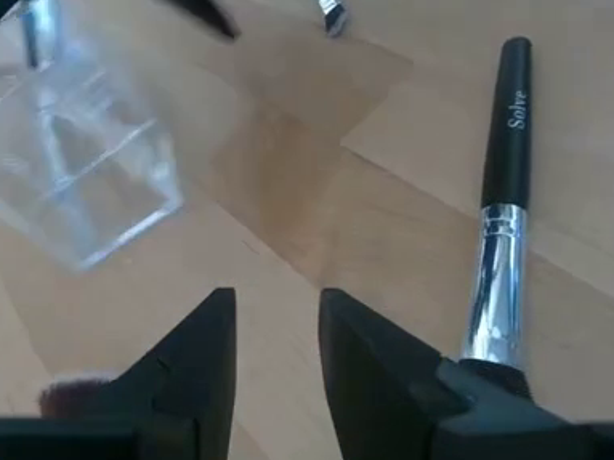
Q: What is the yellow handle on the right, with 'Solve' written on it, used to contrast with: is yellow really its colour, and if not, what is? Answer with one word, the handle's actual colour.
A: Black
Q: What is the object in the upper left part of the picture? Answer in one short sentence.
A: It is a clear, see-through container.
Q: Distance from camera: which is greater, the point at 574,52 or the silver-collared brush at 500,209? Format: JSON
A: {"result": "point at 574,52"}
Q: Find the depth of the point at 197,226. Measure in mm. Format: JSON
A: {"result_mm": 206}
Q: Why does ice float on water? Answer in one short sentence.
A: Ice floats because it is less dense than liquid water.
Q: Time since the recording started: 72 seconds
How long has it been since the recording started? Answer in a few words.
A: 72 seconds
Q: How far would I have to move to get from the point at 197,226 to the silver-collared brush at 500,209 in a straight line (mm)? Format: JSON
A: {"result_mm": 110}
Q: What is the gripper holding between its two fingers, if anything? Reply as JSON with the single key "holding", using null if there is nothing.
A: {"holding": null}
